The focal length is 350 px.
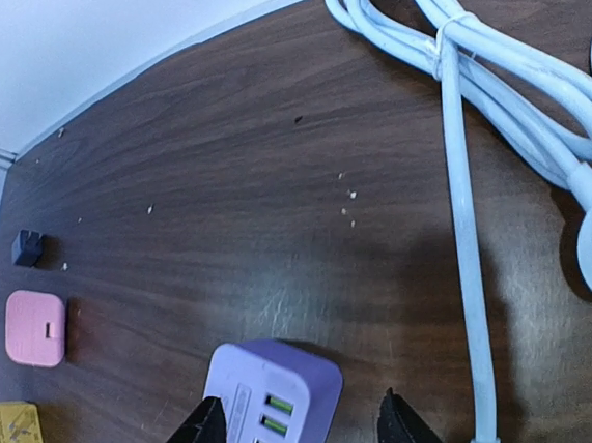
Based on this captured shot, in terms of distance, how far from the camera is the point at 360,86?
6.62 inches

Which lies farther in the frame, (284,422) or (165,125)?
(165,125)

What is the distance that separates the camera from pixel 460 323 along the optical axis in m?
0.124

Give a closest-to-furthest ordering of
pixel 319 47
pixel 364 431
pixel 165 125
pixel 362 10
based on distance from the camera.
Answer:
pixel 364 431, pixel 362 10, pixel 319 47, pixel 165 125

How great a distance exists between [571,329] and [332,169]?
0.418ft

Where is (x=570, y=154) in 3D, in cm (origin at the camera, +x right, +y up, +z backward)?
(9.4, 2.3, -9.4)

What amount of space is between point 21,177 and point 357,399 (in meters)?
0.556

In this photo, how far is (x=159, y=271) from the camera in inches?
8.27

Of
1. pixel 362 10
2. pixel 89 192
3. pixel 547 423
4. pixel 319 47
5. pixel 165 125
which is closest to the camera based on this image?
pixel 547 423

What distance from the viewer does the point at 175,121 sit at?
23.6cm

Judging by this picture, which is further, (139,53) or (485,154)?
(139,53)

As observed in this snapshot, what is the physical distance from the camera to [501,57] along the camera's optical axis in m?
0.096

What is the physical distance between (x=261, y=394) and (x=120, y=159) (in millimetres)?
225

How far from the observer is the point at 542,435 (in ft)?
0.312

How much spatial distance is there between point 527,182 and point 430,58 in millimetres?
65

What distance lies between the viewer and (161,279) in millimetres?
208

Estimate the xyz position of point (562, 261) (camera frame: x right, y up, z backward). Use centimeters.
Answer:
(10.3, -1.5, -10.8)

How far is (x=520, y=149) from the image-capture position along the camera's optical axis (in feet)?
0.387

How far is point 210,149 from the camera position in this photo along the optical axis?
0.210 metres

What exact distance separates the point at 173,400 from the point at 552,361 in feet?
0.650

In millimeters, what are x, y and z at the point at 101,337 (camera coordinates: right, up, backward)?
(-150, -89, -232)

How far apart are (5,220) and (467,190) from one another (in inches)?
24.45

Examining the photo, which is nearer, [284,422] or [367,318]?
[284,422]
